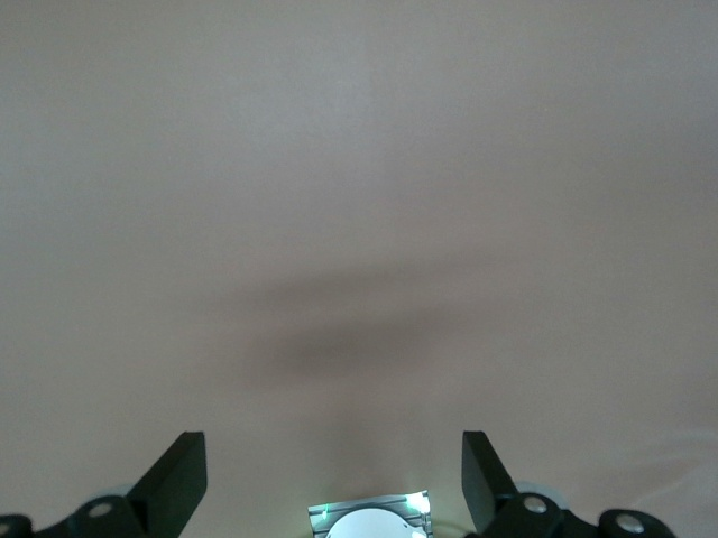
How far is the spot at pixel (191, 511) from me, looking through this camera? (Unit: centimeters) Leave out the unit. 13.6
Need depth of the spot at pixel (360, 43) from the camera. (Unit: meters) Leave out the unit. 0.532
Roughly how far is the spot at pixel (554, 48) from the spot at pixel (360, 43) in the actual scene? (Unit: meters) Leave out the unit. 0.245
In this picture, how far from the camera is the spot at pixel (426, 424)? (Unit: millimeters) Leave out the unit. 664
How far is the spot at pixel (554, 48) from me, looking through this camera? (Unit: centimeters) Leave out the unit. 54.3
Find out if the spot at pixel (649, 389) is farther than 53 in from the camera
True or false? false
